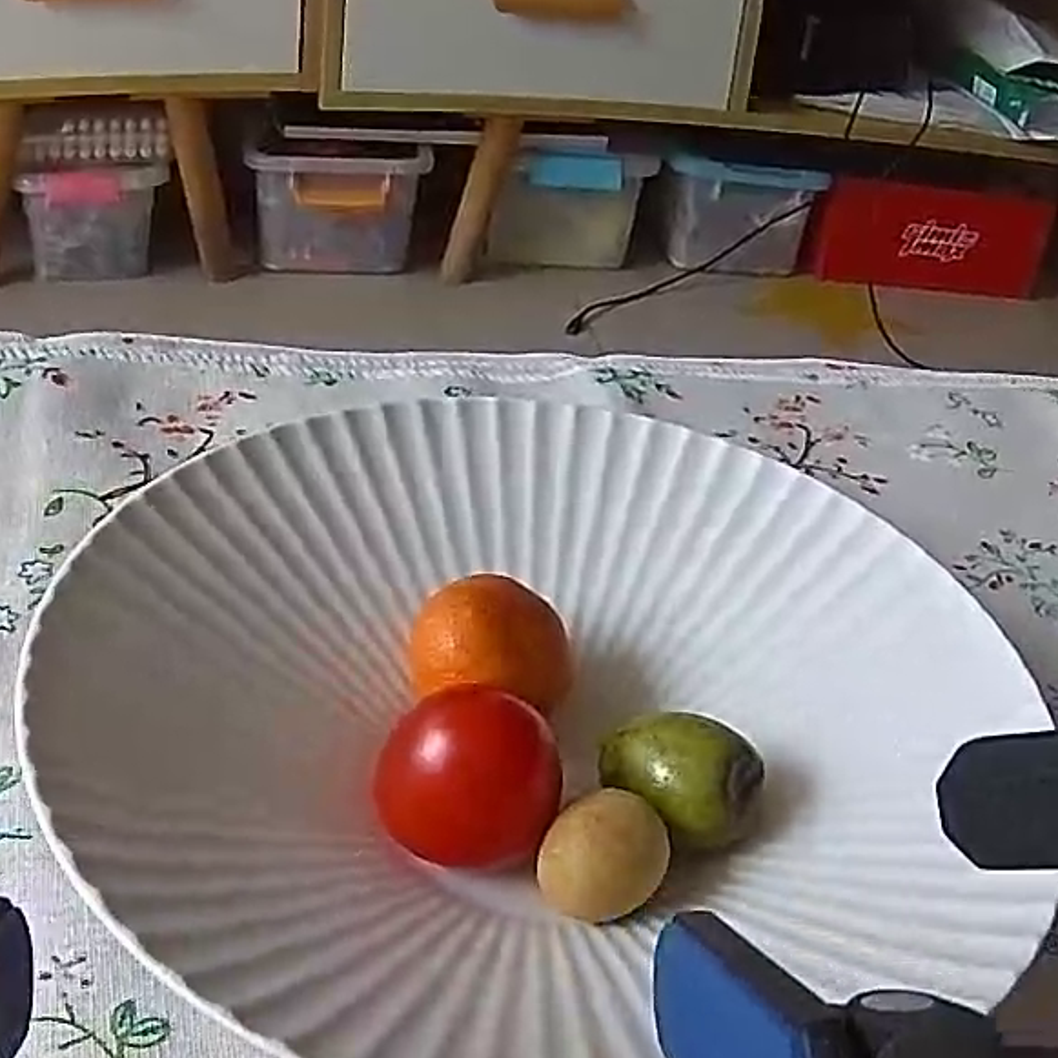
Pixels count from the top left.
To slide the green fruit at x=680, y=780 away from the tomato at x=468, y=774, which way do I push it, left or right, from the camera's view? Right
Moving sideways, through which edge could the white ribbed plate at x=310, y=538 leave the frame after the shorter trip: left or right? Left
To move the tomato at x=468, y=774 onto the spot of the green fruit at x=680, y=780 by the shortest path, which way does it go in the image, left or right? Right
